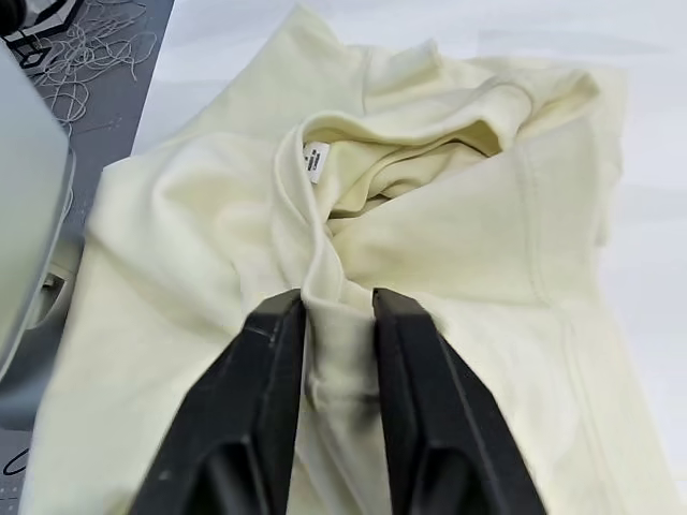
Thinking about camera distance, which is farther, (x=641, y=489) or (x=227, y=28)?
(x=227, y=28)

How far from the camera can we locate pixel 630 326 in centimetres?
11.1

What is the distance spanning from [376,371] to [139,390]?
0.269ft

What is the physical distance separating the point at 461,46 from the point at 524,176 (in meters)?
0.145

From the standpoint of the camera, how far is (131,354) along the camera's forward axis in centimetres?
11.6

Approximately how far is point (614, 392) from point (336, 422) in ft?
0.294

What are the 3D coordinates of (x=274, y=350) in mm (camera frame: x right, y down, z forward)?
(-14, 15, 65)

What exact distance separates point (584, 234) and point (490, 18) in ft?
0.585

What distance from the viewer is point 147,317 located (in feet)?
0.399

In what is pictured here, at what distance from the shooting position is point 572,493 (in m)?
0.091

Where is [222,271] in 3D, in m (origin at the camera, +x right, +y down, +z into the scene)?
(-0.042, -0.001, 0.114)

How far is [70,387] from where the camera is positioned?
0.367 feet

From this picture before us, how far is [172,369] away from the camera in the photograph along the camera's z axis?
0.366 feet

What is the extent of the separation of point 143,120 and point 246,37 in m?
0.097

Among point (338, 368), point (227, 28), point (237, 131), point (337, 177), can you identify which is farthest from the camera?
point (227, 28)

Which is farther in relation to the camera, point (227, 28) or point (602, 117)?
point (227, 28)

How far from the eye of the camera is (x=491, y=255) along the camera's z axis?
0.355ft

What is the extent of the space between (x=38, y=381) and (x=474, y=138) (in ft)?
0.644

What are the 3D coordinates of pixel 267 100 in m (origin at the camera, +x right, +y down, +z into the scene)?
(-0.040, -0.093, 0.174)

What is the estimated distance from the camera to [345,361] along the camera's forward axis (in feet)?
0.279

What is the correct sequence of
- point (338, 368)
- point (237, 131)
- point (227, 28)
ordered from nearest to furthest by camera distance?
point (338, 368)
point (237, 131)
point (227, 28)

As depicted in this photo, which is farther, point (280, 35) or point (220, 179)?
point (280, 35)

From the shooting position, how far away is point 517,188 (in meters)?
0.099
